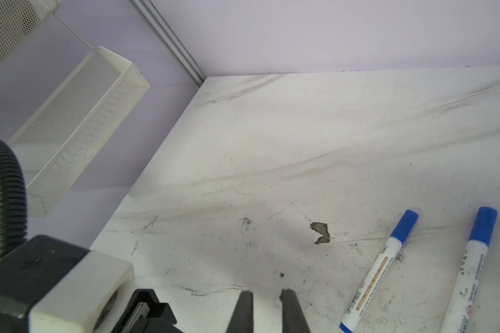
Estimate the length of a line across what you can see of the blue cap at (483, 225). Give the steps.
Actual span ≈ 3.3 cm
Edge pixels: (479, 241), (489, 207)
Span in pixels = sqrt((489 - 479)^2 + (241 - 207)^2) = 35 px
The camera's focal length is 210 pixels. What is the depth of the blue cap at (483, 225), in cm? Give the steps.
Depth = focal length * actual span / span in pixels = 210 * 3.3 / 35 = 19.8 cm
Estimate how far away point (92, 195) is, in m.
0.55
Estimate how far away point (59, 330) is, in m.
0.08
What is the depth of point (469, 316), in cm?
18.3
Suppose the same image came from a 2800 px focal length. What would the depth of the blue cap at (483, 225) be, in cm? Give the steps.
Depth = focal length * actual span / span in pixels = 2800 * 3.3 / 35 = 264.0 cm
